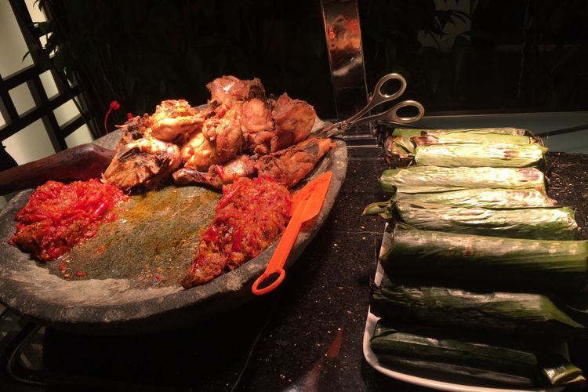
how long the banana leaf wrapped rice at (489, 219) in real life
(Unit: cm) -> 16.5
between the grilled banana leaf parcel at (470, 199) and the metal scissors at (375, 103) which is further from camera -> metal scissors
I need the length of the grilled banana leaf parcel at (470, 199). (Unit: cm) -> 17.9
